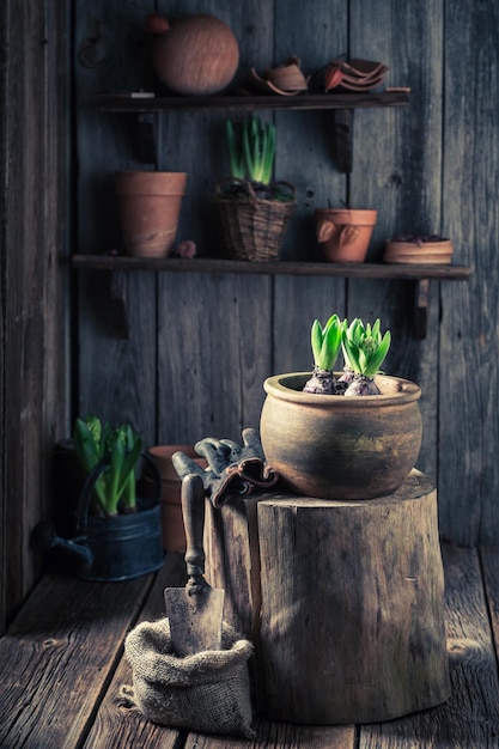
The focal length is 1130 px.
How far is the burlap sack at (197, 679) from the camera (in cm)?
235.9
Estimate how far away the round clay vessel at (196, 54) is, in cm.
327.9
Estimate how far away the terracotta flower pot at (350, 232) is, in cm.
333.2
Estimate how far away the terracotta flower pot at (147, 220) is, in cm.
339.5
